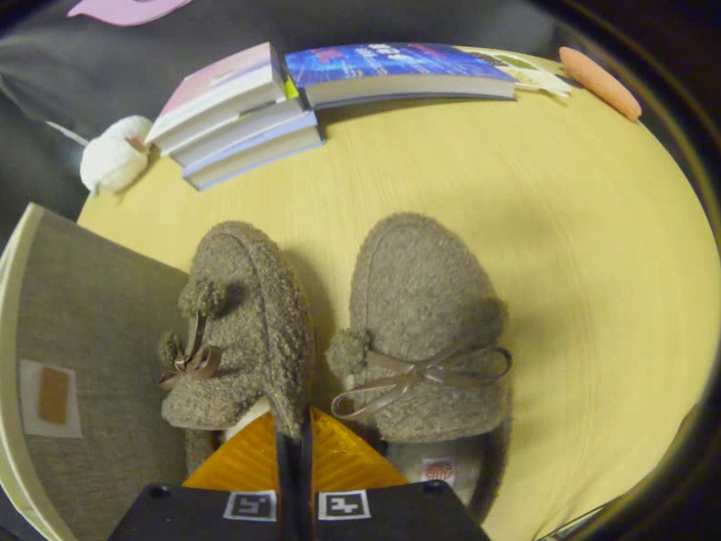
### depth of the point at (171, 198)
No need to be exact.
33 centimetres

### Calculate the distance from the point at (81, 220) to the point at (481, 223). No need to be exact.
71 centimetres

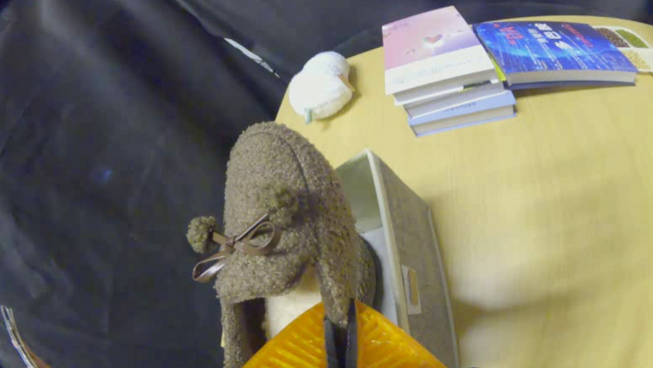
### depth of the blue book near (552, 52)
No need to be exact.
27 centimetres

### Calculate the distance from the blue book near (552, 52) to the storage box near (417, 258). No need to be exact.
41 centimetres

